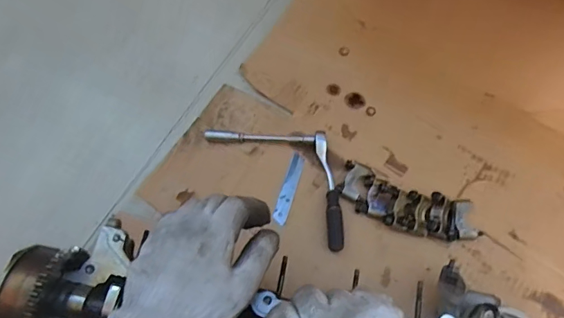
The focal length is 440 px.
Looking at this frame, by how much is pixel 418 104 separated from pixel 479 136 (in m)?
0.09

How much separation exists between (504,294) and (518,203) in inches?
4.61

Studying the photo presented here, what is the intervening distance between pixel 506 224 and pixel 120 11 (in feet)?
2.04

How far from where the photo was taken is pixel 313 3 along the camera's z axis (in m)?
0.67

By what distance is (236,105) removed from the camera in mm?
605

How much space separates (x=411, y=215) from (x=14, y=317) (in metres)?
0.41

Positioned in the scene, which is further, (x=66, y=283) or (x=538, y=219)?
(x=538, y=219)

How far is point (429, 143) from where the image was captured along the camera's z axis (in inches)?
22.94

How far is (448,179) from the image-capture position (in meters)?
0.56

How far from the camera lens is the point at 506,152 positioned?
0.57 meters

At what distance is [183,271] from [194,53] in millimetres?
395

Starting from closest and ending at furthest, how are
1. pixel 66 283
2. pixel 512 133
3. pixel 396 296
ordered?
pixel 66 283 → pixel 396 296 → pixel 512 133

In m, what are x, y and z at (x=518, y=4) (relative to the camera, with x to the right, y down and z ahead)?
(0.309, -0.201, 0.568)

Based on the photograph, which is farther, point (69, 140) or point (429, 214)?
point (69, 140)

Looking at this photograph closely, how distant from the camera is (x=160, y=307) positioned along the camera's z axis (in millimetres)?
325

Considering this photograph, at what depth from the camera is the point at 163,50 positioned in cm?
64.6

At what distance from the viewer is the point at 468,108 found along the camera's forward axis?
0.60m

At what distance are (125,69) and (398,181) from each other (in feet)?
1.35

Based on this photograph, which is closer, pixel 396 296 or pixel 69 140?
pixel 396 296

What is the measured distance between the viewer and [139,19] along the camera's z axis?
667mm

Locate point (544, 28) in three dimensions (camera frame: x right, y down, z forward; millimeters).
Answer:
(342, -170, 566)

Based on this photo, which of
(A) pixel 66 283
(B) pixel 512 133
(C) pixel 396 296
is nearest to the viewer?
(A) pixel 66 283

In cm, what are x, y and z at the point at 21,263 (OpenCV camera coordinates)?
(-21.6, 8.7, 37.0)
